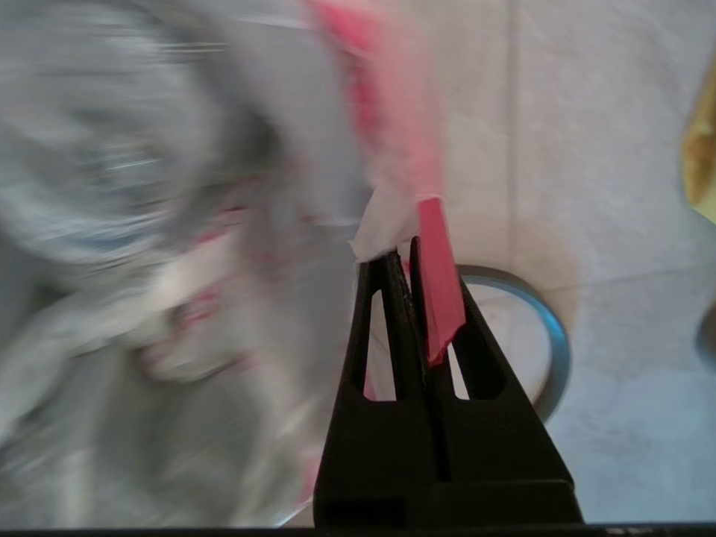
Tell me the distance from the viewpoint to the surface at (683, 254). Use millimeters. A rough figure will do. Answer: 468mm
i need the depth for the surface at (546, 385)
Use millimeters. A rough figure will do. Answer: 522mm
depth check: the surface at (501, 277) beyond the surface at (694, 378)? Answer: No
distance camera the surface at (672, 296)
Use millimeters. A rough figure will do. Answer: 489mm
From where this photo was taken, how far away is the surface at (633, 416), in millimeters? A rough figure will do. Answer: 558mm
